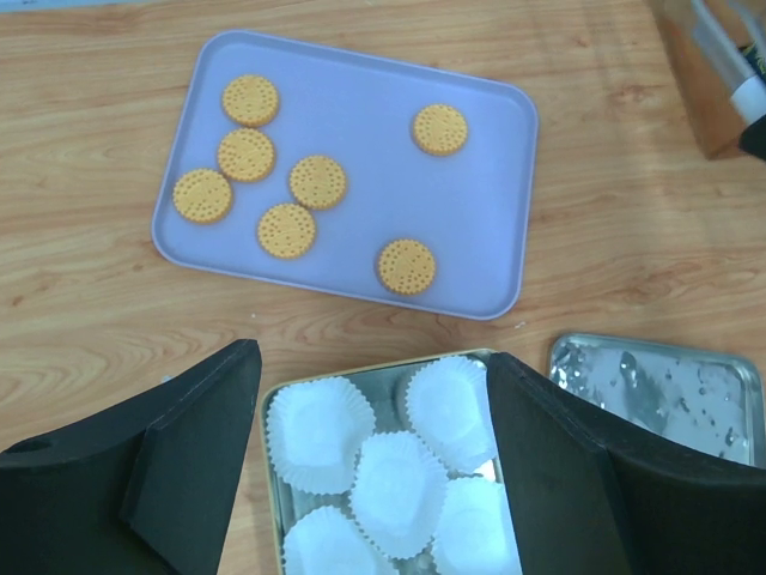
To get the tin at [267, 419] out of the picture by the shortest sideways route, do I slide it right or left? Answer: left
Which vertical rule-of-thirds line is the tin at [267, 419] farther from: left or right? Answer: right
